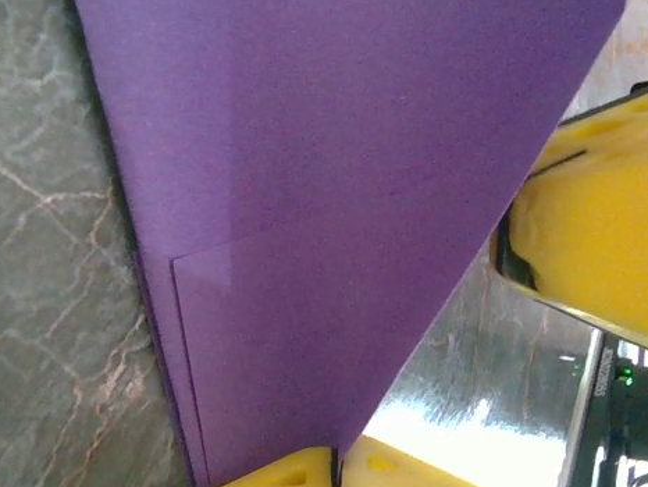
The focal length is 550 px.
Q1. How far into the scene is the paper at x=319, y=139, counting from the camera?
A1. 0.082 m

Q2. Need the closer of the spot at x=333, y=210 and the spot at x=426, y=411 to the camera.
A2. the spot at x=333, y=210

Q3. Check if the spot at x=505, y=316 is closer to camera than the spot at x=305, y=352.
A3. no

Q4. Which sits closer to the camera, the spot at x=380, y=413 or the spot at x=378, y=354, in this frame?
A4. the spot at x=378, y=354

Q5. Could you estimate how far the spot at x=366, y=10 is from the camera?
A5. 0.082 m

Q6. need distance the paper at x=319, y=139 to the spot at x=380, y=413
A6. 0.071 m

